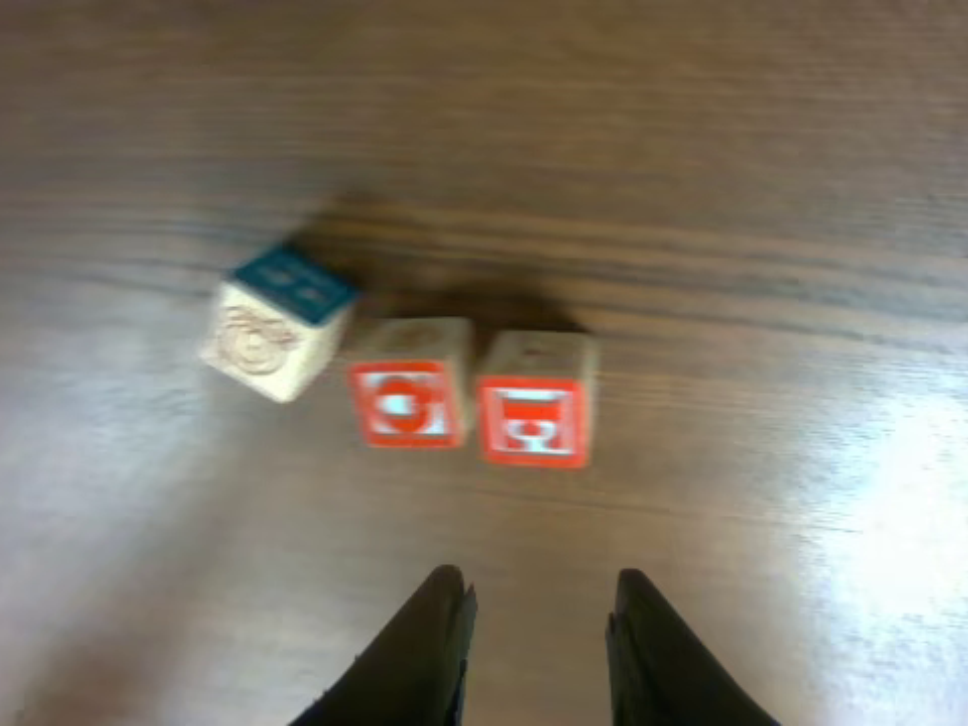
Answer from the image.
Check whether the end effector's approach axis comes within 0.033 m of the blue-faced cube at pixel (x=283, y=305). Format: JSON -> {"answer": false}
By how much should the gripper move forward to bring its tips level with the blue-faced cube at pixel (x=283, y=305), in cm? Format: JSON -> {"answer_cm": 10.4}
